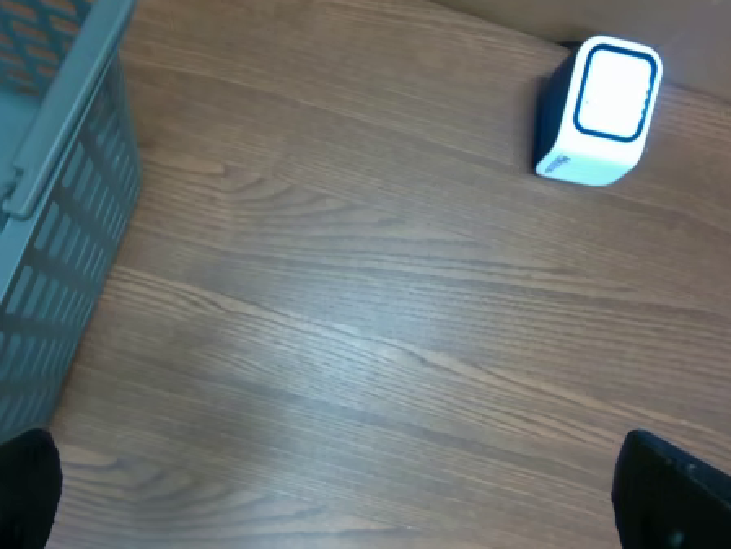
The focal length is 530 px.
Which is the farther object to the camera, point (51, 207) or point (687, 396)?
point (687, 396)

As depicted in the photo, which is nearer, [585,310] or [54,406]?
[54,406]

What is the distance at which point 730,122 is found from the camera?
2.111 ft

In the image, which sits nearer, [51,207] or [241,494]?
[51,207]

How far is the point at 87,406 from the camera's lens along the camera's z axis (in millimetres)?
450

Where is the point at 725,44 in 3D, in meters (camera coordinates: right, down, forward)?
(0.372, -0.238, 0.571)

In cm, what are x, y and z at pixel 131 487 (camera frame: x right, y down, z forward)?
(-20.5, 18.7, 44.7)

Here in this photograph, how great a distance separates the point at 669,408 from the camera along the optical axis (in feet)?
1.848

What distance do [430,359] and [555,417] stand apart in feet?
0.457

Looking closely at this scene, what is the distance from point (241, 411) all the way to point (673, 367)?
0.445 meters

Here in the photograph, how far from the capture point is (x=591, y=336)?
0.560 metres

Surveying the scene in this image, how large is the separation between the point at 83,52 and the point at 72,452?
0.352 meters

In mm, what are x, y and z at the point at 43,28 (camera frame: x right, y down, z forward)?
(-223, -170, 347)

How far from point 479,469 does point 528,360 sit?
0.117 m

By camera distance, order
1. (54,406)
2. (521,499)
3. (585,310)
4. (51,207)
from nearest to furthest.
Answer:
(51,207) < (54,406) < (521,499) < (585,310)

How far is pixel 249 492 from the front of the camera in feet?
1.527

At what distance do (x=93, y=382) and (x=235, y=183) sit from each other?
0.225 m

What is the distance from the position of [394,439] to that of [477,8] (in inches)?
18.45

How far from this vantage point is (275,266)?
0.505 m

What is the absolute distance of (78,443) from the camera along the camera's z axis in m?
0.444

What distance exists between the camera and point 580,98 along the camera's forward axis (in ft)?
1.704

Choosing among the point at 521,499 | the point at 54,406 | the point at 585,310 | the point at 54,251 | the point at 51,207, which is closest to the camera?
the point at 51,207

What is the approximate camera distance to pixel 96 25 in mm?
240
